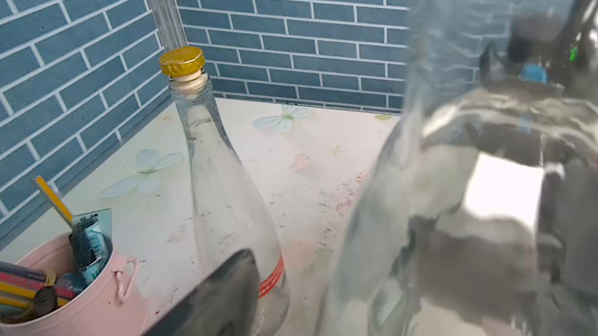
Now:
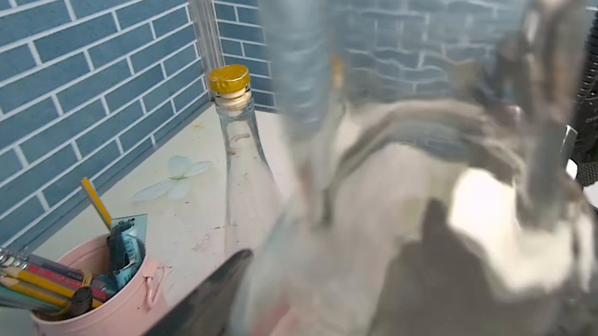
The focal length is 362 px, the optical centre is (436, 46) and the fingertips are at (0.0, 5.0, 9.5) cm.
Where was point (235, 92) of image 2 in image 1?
[189, 74]
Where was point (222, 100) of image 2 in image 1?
[177, 84]
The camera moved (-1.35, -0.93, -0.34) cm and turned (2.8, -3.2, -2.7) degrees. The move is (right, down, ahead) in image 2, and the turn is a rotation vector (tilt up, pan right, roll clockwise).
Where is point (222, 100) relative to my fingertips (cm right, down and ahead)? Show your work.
In image 1: (177, 84)
Lens distortion: small
Corrected for the turn = (177, 84) rotated by (-2.8, 3.2, 2.7) degrees = (203, 89)
Disparity in x = 203 - 222 = -19 px
Pixels from centre = 203 - 436 = -233 px
Depth = (focal length * move right - pixels from centre * move ahead) / disparity = (362 * (-1.35) - (-233) * (-0.34)) / (-19) = (-488.7 - 79.22) / (-19) = -567.92 / (-19) = 29.9 cm
Right of the camera ~ -17.6 cm
Down from the camera ~ 4.2 cm
From the fingertips = (right, down, depth) - fingertips = (-17.6, 4.2, 29.9) - (0.0, 5.0, 9.5) = (-17.6, -0.8, 20.4) cm
Between the fingers? no
